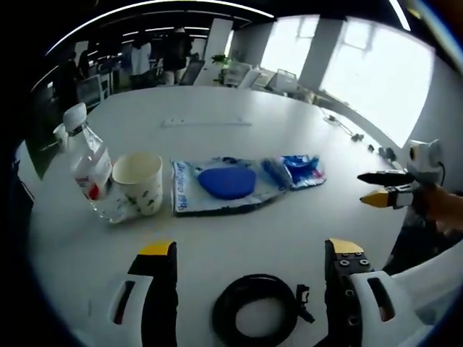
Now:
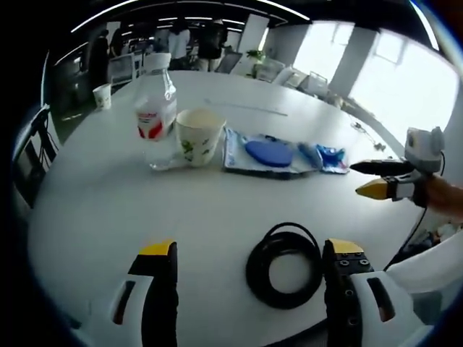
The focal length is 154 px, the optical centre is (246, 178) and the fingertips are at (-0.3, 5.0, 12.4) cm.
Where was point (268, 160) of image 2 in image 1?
[225, 192]
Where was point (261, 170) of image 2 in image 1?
[216, 209]
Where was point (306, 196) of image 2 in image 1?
[275, 224]
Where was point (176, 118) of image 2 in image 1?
[112, 173]
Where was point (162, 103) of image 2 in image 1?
[89, 165]
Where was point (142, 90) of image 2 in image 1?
[71, 152]
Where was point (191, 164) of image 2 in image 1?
[142, 214]
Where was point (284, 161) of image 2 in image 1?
[245, 189]
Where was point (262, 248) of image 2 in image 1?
[226, 299]
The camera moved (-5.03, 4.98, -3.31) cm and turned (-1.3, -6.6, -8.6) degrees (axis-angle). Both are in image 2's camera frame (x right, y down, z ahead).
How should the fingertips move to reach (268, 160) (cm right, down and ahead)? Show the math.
In image 1: (225, 192)
Lens distortion: small
Without the rotation = (225, 192) rotated by (1.3, 6.6, 8.6) degrees = (241, 186)
Parallax in x = 241 - 268 = -27 px
Pixels from centre = 241 - 246 = -5 px
Depth = (focal length * move right - pixels from centre * move ahead) / parallax = (154 * (-5.03) - (-5) * (-3.31)) / (-27) = (-774.62 - 16.55) / (-27) = -791.17 / (-27) = 29.3 cm
Right of the camera = (x - centre x) * depth / focal length = (268 - 246) * 29.3 / 154 = 4.2 cm
Down from the camera = (y - centre y) * depth / focal length = (160 - 178) * 29.3 / 154 = -3.4 cm
Offset = (right, down, depth) - fingertips = (4.2, -3.4, 29.3) - (-0.3, 5.0, 12.4) = (4.5, -8.4, 16.9) cm
Between the fingers? no
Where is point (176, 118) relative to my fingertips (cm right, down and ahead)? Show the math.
In image 1: (112, 173)
Lens distortion: significant, but it mostly cancels in the depth
Without the rotation = (112, 173) rotated by (1.3, 6.6, 8.6) degrees = (142, 153)
Parallax in y = 153 - 118 = 35 px
Pixels from centre = 153 - 178 = -25 px
Depth = (focal length * move down - pixels from centre * move ahead) / parallax = (154 * 4.98 - (-25) * (-3.31)) / 35 = (766.92 - 82.75) / 35 = 684.17 / 35 = 19.5 cm
Right of the camera ≈ -10.1 cm
Down from the camera ≈ -8.6 cm
Offset = (right, down, depth) - fingertips = (-10.1, -8.6, 19.5) - (-0.3, 5.0, 12.4) = (-9.8, -13.6, 7.1) cm
Between the fingers? no
